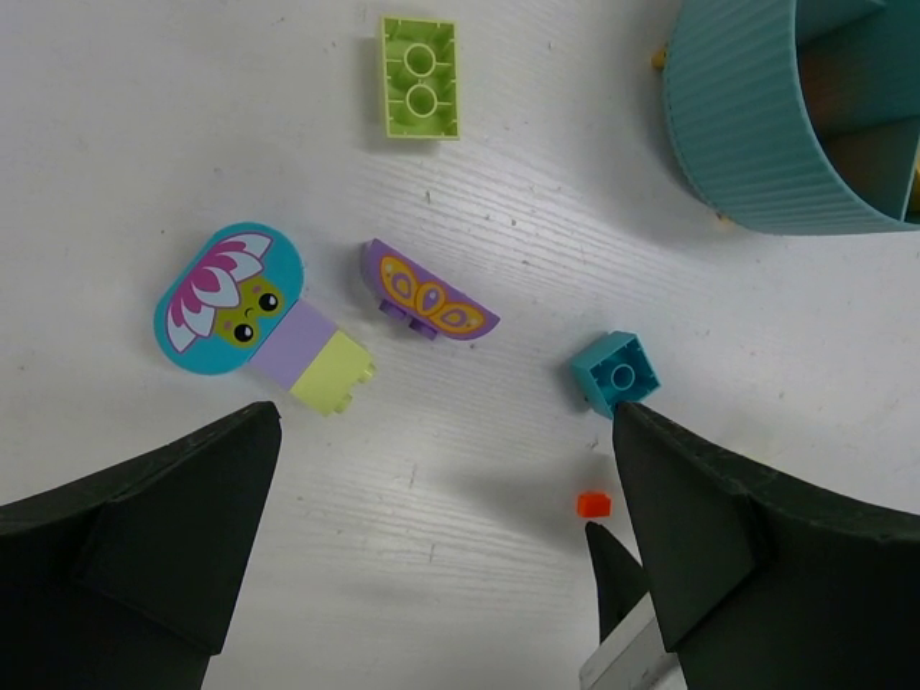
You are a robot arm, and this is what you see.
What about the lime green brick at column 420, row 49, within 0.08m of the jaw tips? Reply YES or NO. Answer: NO
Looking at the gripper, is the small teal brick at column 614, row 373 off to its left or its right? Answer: From what I can see, right.
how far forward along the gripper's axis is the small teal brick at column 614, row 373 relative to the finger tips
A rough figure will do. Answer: 0.08m in the pointing direction.
